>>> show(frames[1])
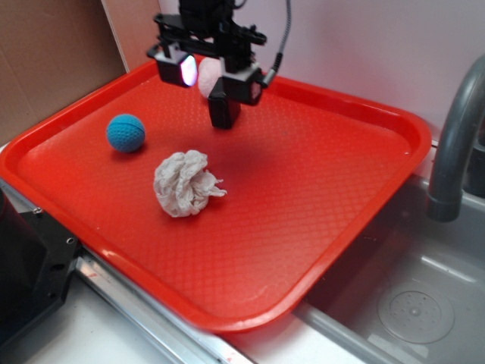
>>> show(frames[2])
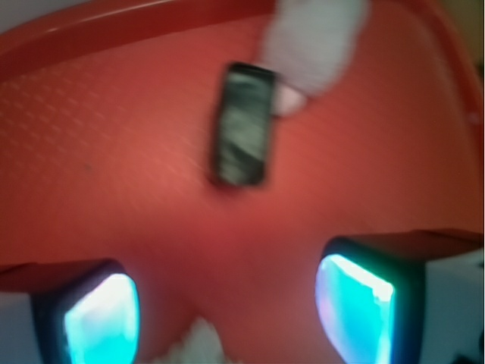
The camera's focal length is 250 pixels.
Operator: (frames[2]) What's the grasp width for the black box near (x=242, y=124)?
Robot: 2.0 centimetres
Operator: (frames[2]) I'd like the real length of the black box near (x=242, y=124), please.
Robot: 4.6 centimetres
